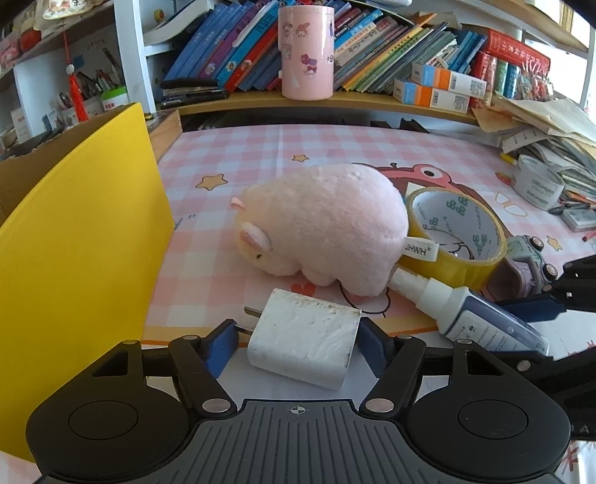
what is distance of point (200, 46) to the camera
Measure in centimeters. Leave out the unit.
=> 37.5
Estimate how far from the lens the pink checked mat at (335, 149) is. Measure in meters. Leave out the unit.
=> 0.341
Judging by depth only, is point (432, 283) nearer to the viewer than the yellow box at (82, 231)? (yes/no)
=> no
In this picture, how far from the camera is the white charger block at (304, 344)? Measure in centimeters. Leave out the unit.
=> 12.5
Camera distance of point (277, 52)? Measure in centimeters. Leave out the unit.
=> 39.1
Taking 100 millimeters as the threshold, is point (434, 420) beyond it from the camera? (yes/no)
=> no
